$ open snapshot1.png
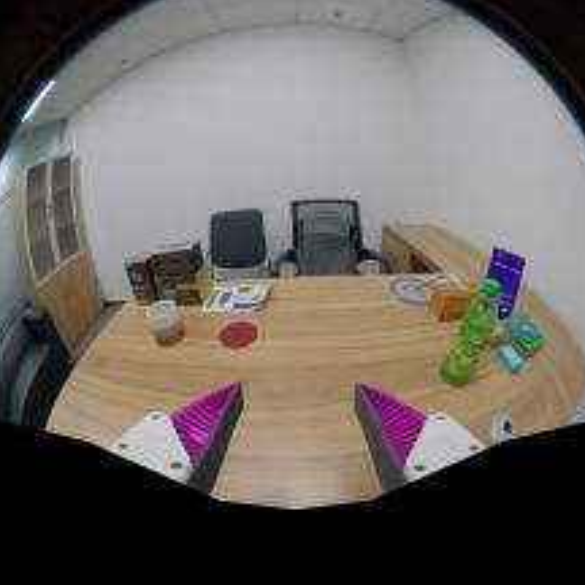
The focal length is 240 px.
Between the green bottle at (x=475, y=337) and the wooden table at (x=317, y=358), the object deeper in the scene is the wooden table.
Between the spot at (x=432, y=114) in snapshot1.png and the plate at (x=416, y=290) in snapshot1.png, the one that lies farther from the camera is the spot at (x=432, y=114) in snapshot1.png.
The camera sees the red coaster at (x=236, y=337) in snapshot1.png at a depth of 504 mm.
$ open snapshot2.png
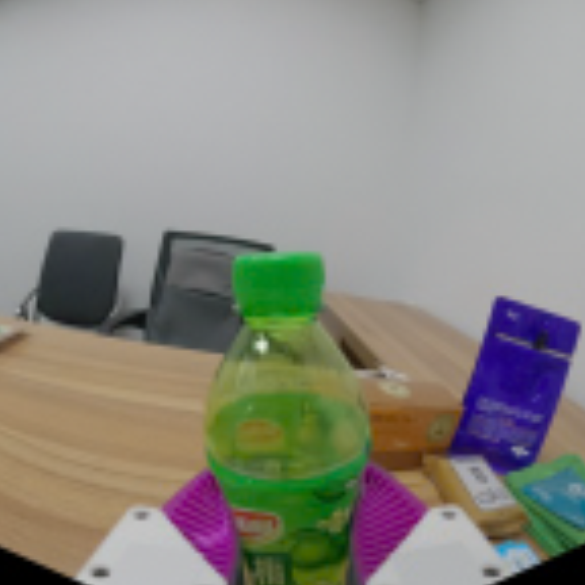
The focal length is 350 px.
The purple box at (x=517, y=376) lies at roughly 321 mm from the camera.
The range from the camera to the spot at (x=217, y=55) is 1369 mm.
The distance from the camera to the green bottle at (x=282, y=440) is 85 mm.
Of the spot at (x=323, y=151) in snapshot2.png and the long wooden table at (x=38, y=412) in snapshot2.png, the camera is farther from the spot at (x=323, y=151) in snapshot2.png.
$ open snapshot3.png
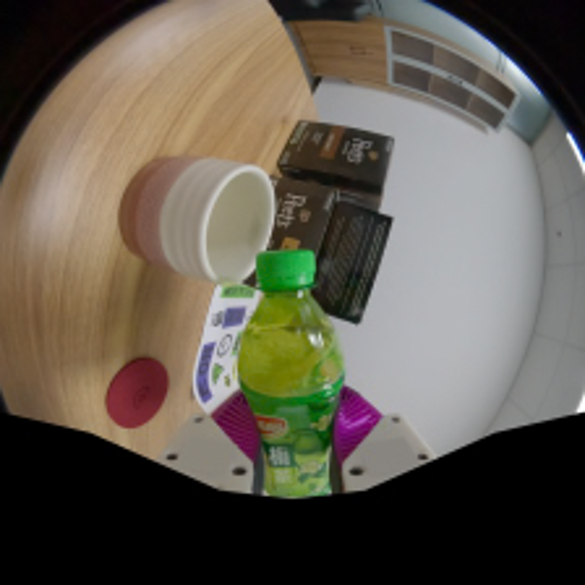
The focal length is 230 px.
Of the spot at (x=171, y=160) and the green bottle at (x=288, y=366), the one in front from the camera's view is the green bottle at (x=288, y=366).
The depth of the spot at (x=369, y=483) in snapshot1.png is 216 mm.
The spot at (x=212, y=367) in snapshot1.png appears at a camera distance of 428 mm.
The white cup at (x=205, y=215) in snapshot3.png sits 93 mm from the camera.
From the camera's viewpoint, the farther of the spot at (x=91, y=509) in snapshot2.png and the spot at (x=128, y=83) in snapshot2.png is the spot at (x=128, y=83) in snapshot2.png.
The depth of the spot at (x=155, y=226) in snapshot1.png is 1684 mm.
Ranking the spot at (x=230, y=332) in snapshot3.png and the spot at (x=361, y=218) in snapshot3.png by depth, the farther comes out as the spot at (x=230, y=332) in snapshot3.png.
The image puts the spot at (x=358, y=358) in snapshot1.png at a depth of 429 mm.
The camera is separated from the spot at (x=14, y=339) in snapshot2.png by 420 mm.
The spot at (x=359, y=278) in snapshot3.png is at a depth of 241 mm.
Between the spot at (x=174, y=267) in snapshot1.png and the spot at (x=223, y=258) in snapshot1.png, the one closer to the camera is the spot at (x=174, y=267) in snapshot1.png.
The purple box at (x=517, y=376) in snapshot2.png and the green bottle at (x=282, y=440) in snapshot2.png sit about 346 mm from each other.
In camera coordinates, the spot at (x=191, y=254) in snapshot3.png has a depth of 104 mm.
